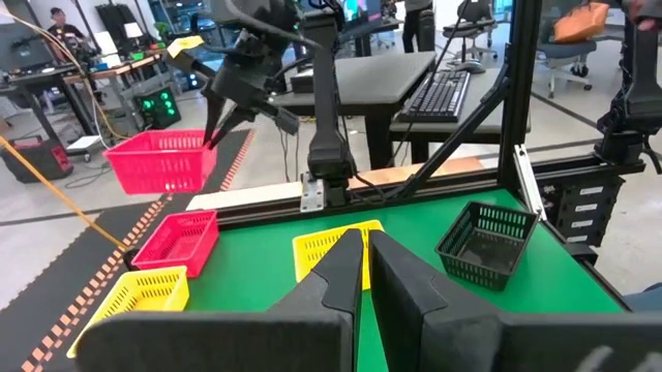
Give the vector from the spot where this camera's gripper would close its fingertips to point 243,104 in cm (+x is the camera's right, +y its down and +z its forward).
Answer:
(-11.5, -11.7, 27.8)

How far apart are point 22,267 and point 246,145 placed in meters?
1.943

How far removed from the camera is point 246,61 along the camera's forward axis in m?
0.398

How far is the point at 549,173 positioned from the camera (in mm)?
716

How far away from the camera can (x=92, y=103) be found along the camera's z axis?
3846 mm

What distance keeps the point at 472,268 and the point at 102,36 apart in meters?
5.011

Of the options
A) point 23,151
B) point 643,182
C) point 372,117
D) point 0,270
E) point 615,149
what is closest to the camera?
point 615,149

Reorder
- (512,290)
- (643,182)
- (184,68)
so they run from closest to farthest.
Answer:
1. (184,68)
2. (512,290)
3. (643,182)

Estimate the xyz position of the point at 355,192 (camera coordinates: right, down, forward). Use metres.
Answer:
(0.048, 0.008, 0.752)

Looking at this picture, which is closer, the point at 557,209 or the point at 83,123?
the point at 557,209

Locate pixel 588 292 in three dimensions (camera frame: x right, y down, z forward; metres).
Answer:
(0.353, 0.144, 0.459)

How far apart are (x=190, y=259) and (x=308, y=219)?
0.245m

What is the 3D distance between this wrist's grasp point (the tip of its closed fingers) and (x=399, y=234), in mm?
543

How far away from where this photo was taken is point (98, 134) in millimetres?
3822

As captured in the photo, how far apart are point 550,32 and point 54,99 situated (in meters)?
5.553

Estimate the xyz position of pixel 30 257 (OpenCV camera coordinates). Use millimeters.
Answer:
(-2031, 460, 2219)

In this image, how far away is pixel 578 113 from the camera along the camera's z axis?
2.960 m

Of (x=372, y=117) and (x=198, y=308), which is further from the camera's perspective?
(x=372, y=117)

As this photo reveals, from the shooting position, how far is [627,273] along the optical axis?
4.696ft

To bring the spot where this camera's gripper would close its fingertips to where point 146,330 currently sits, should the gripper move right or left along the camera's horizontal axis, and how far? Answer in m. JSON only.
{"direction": "left", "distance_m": 0.030}

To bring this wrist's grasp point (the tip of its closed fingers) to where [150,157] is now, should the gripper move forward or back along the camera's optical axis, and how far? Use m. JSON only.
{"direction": "forward", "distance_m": 0.282}

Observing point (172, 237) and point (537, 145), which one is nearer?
point (172, 237)

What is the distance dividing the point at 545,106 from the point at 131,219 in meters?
3.795

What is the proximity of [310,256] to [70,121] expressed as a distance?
458.3 cm

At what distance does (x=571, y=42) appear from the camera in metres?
3.504

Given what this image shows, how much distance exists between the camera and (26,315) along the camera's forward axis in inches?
68.74

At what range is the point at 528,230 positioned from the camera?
0.552 meters
